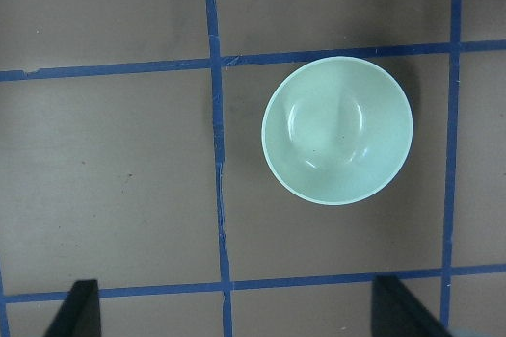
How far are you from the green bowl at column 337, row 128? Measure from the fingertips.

32.1 centimeters

